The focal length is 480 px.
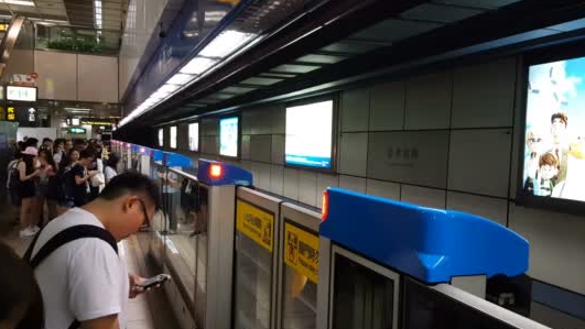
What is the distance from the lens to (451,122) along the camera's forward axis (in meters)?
5.16

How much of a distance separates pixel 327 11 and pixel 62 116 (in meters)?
32.8

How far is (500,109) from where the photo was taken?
14.9 feet

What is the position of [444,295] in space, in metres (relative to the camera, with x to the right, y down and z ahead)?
(0.32, 0.28, 1.01)

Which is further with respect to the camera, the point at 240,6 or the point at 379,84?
the point at 379,84

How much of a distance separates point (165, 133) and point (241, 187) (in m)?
22.3

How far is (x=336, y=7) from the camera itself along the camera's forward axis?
339 cm

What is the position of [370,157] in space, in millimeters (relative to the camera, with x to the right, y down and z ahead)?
(1074, -90, 6568)

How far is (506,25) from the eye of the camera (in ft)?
11.4

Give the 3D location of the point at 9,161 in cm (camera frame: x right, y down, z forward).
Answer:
(-752, -9, 1257)

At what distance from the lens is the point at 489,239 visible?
3.54ft

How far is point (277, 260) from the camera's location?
7.57 ft

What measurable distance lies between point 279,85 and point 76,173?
3.24 m

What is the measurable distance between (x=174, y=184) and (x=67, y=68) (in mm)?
16250

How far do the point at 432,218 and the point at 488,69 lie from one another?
4.11m

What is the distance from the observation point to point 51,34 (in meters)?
24.8

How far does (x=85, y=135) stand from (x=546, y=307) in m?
36.3

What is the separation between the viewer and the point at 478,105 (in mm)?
4805

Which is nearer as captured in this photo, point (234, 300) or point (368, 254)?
point (368, 254)

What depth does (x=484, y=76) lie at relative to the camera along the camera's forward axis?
4728 millimetres

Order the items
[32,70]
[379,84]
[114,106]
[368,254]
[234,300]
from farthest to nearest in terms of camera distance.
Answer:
[114,106]
[32,70]
[379,84]
[234,300]
[368,254]

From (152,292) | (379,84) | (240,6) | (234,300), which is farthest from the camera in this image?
(379,84)

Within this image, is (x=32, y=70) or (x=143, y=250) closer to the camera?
(x=143, y=250)
